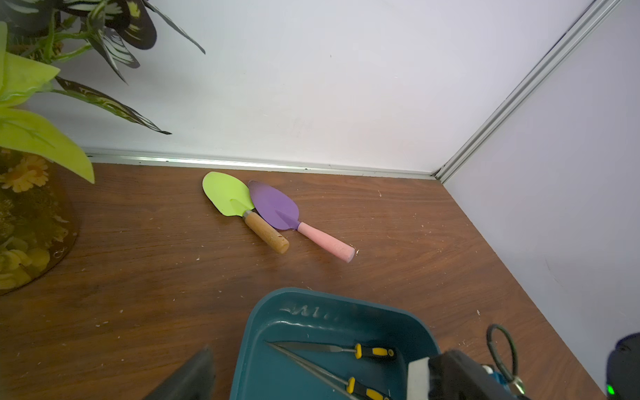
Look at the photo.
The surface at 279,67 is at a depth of 15 inches.
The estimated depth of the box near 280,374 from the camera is 10 inches.
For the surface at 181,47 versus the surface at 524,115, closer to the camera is the surface at 181,47.
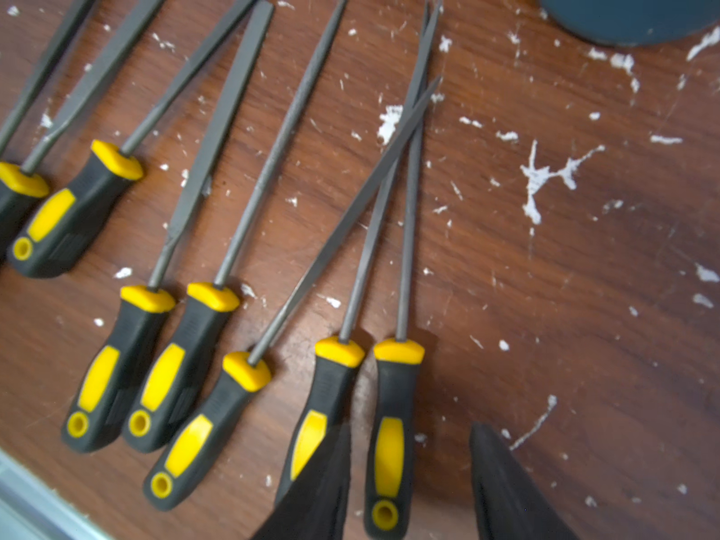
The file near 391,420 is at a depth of 4 inches.
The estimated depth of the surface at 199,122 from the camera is 5 inches.
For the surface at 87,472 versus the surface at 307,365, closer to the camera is the surface at 307,365.
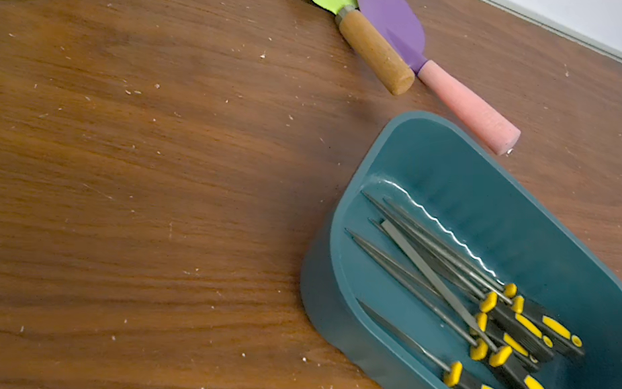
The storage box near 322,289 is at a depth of 10 inches.
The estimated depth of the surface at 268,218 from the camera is 12 inches.
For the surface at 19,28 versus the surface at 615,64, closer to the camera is the surface at 19,28.
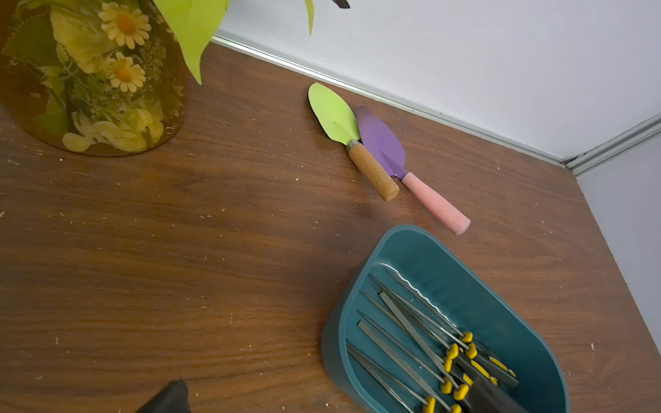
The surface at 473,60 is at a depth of 18 inches.
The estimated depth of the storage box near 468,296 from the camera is 12 inches.
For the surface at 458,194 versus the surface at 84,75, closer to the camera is the surface at 84,75.
